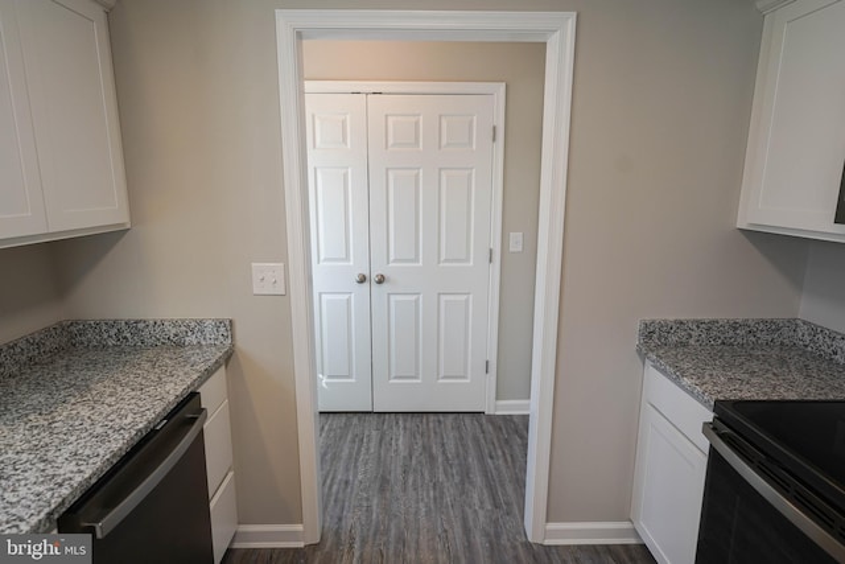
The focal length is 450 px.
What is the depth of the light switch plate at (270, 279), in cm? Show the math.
Endpoints: (251, 279), (285, 279)
True size ≈ 12.9 cm
Size in the image = 285 - 251 = 34 px
Distance = focal length × true size / size in the image = 450 × 12.9 / 34 = 170.7 cm
